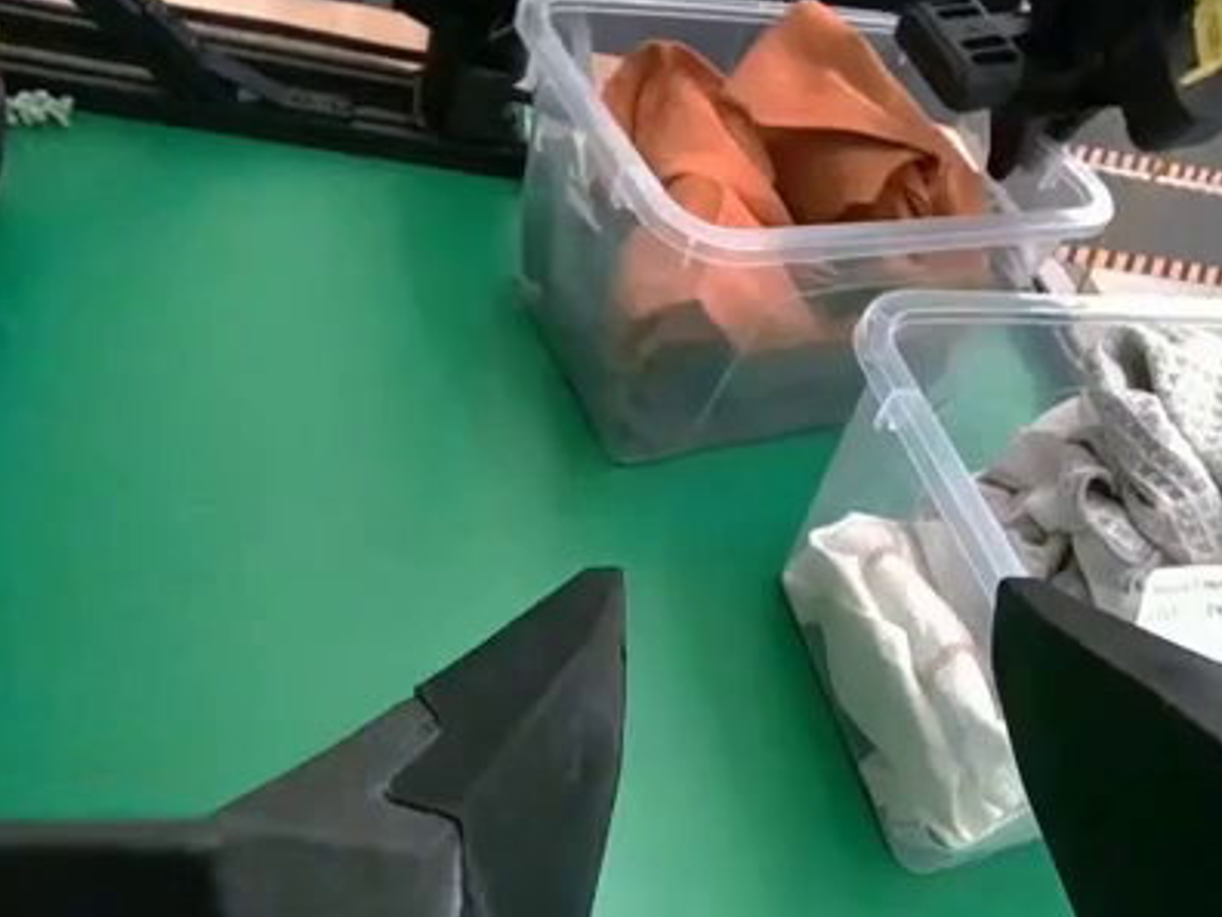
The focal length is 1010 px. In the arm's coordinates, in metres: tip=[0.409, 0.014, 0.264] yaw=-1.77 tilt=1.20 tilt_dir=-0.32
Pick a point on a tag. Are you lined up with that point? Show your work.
Tag: pixel (1208, 603)
Going straight down, the gripper lands: below the picture
Error right in the picture ≈ 0.144 m
Error up in the picture ≈ 0.090 m
Picture right, in the arm's axes = (cos(yaw), sin(yaw)) = (cos(-1.77), sin(-1.77)) = (-0.198, -0.980)
Picture up, in the arm's axes = (-sin(yaw), cos(yaw)) = (0.980, -0.198)
Move = error right × picture right + error up × picture up = 0.144 × (-0.198, -0.980) + 0.090 × (0.980, -0.198) = (0.060, -0.159) m
New position = tip + move = (0.409, 0.014) + (0.060, -0.159) = (0.469, -0.145) m
Distance to move = √(0.060² + (-0.159)²) = 0.170 m
Lined up (within 0.02 m)? 0.170 ≥ 0.02, so no
